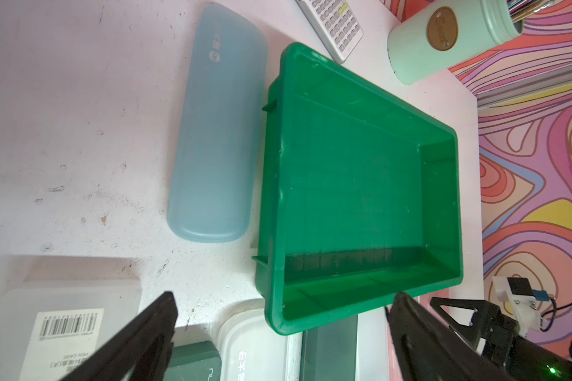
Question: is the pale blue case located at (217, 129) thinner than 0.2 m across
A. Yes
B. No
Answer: A

